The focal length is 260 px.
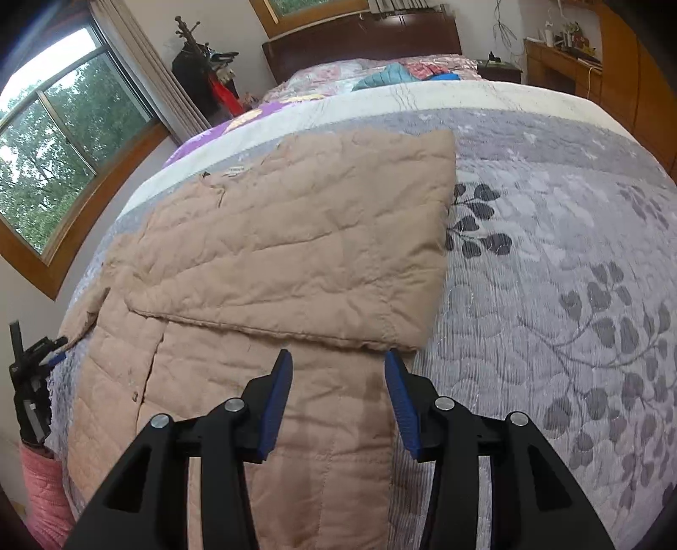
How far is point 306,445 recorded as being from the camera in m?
0.12

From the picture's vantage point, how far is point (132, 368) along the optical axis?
189 mm

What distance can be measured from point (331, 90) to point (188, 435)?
1.89 meters

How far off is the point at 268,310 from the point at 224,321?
40 millimetres

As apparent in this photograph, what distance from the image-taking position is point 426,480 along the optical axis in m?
0.10

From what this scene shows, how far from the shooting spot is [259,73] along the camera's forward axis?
1808 mm

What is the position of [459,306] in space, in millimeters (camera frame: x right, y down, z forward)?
(79, 12, 155)

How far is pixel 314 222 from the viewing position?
199 millimetres

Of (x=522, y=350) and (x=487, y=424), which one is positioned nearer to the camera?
(x=487, y=424)

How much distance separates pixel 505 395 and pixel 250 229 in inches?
9.36

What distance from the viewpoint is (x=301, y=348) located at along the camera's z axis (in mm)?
153

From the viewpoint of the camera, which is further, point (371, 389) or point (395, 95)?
point (395, 95)

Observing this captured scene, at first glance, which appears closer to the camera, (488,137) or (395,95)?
(488,137)

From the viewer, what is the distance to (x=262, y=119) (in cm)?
51.5

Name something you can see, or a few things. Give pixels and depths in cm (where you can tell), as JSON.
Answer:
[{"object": "window", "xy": [63, 160]}, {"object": "pink quilted sleeve", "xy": [42, 486]}, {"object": "wooden desk", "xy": [562, 64]}, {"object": "beige quilted jacket", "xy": [274, 254], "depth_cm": 19.6}, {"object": "grey leaf-patterned bedspread", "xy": [550, 275], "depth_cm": 13.5}]

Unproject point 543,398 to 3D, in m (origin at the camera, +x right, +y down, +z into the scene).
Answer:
(0.115, 0.062, 0.100)

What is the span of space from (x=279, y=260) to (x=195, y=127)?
204.9 centimetres

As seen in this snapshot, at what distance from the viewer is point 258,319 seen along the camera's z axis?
169 millimetres
